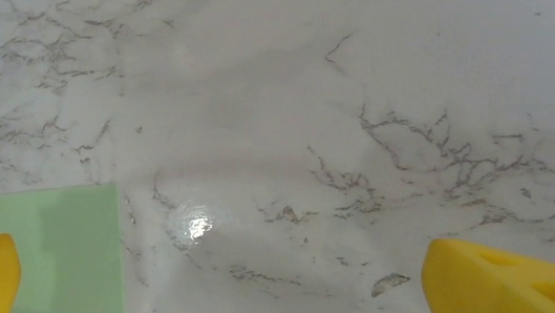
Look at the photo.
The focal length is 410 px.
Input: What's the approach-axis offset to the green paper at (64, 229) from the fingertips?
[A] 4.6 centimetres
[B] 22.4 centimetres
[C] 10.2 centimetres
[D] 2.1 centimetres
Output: [C]
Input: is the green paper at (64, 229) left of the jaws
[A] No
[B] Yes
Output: [B]
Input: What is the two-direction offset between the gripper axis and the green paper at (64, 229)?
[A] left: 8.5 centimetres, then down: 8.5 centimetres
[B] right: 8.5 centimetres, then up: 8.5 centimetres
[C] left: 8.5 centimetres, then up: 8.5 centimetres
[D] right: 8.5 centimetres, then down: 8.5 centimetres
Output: [A]
